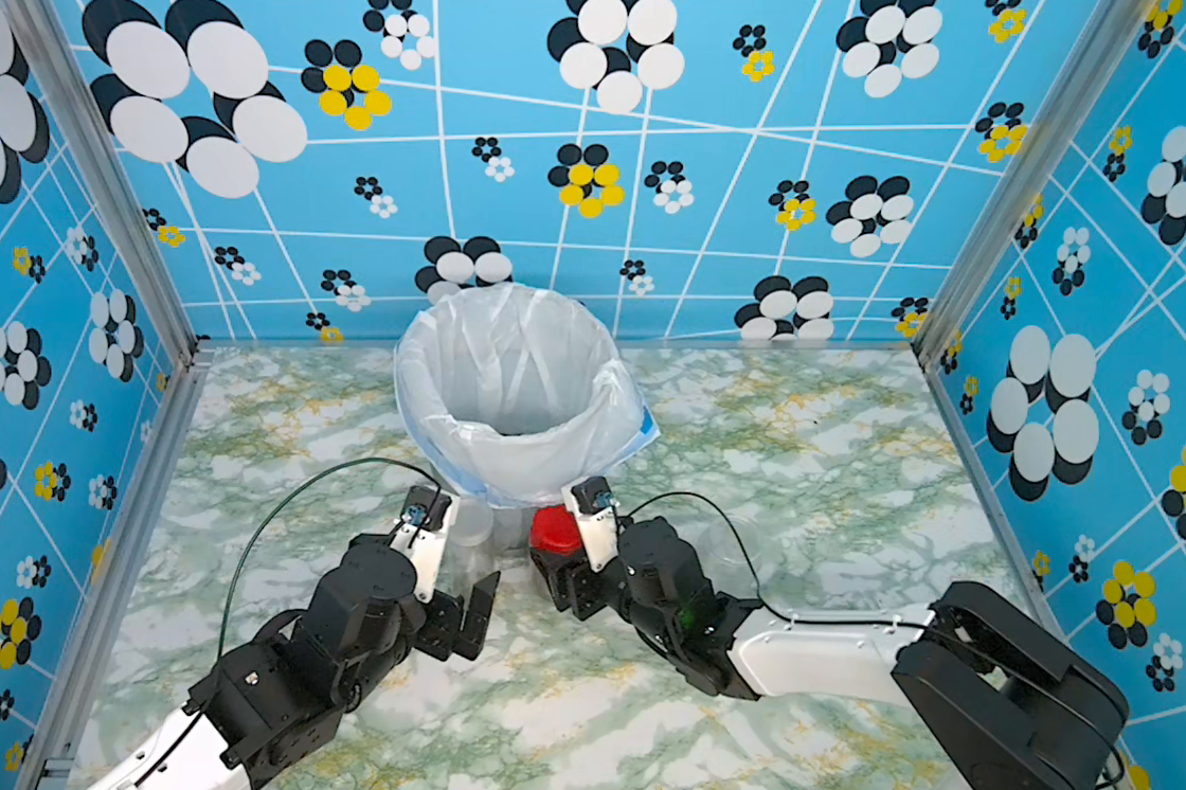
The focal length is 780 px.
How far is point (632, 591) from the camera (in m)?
0.723
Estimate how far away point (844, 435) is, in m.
1.119
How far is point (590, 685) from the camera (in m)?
0.891
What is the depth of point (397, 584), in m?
0.555
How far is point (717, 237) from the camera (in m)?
1.125
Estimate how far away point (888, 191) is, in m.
1.064
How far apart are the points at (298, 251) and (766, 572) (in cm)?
78.5
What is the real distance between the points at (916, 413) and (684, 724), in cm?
60.3
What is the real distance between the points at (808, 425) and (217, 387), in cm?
88.2
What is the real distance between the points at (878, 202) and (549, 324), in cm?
51.7
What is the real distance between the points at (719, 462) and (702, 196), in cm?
36.7
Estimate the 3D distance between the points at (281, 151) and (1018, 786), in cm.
99.2
